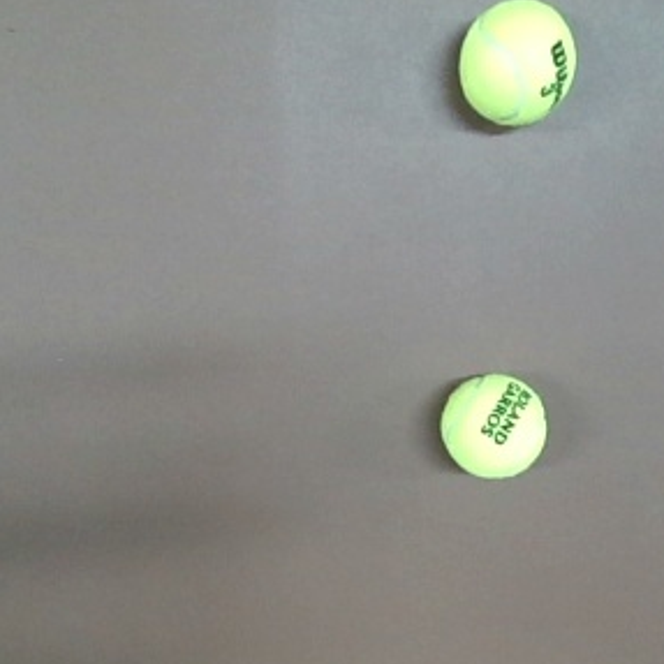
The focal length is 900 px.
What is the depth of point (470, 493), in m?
0.636
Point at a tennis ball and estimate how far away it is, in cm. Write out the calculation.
Pixel: (517, 58)
Edges: (461, 62), (574, 62)
Apparent size = 574 - 461 = 113 px
True size: about 6.4 cm
Distance from the camera = focal length * true size / apparent size = 900 * 6.4 / 113 = 51.0 cm
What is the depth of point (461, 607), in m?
0.663
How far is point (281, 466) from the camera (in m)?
0.623
